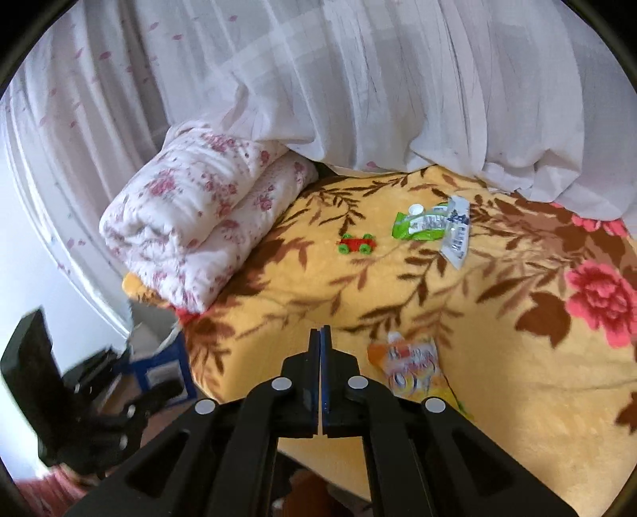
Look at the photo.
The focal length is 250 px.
[INFO] the rolled white floral quilt at pixel x=199, y=235 depth value: 0.422 meters
[INFO] depth excess of the surface at x=439, y=136 over the white wrapper at pixel x=456, y=235: 0.088 meters
[INFO] depth reading for the blue box at pixel x=159, y=370: 0.139 meters
[INFO] nearer to lens (the green pouch at pixel x=420, y=225 / the yellow floral blanket at pixel x=518, y=378): The yellow floral blanket
[INFO] the surface at x=239, y=226 camera depth: 0.518 meters
[INFO] camera-to-surface at x=491, y=336 distance: 0.260 meters
[INFO] the blue box at pixel x=159, y=370–the white wrapper at pixel x=456, y=235 distance: 0.416 meters
[INFO] the surface at x=346, y=161 depth: 0.586 meters
